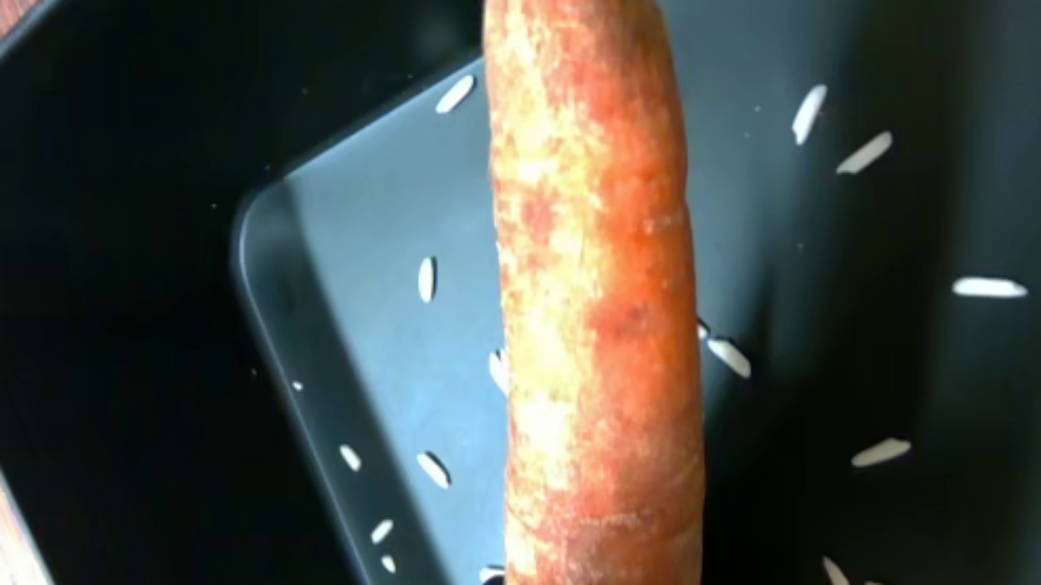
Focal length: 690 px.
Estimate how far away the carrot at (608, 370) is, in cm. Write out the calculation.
True size ≈ 2.0 cm
Edges: (509, 375), (698, 367)
Size in the image = √((698 − 509)² + (375 − 367)²) = 189 px
Distance from the camera = focal length × true size ÷ size in the image = 690 × 2.0 ÷ 189 = 7.3 cm
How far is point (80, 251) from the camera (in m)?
0.105
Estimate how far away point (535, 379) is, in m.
0.070
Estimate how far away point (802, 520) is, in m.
0.093
